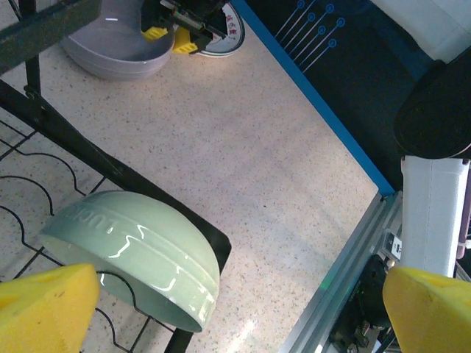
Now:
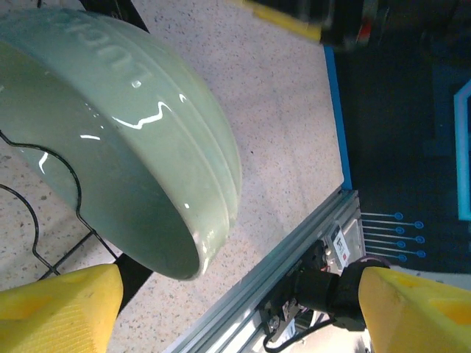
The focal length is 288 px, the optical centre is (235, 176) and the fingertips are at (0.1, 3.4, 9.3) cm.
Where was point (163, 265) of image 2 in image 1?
[196, 330]
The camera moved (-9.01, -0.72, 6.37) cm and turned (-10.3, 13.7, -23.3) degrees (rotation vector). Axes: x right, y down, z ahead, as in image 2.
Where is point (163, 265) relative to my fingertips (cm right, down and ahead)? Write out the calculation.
Match in image 1: (196, 330)
Lens distortion: small
Corrected for the turn = (196, 330) rotated by (10.3, -13.7, 23.3) degrees = (79, 238)
Disparity in x = 79 − 163 = -84 px
Pixels from centre = 79 − 235 = -156 px
Depth = (focal length × move right − pixels from centre × move ahead) / disparity = (288 × (-9.01) − (-156) × 6.37) / (-84) = (-2594.88 − (-993.72)) / (-84) = -1601.16 / (-84) = 19.1 cm
Right of the camera = (x − centre x) × depth / focal length = (163 − 235) × 19.1 / 288 = -4.8 cm
Down from the camera = (y − centre y) × depth / focal length = (265 − 176) × 19.1 / 288 = 5.9 cm
Offset = (right, down, depth) − fingertips = (-4.8, 5.9, 19.1) − (0.1, 3.4, 9.3) = (-4.9, 2.5, 9.8) cm
If I closed now, would that point be between the fingertips? no
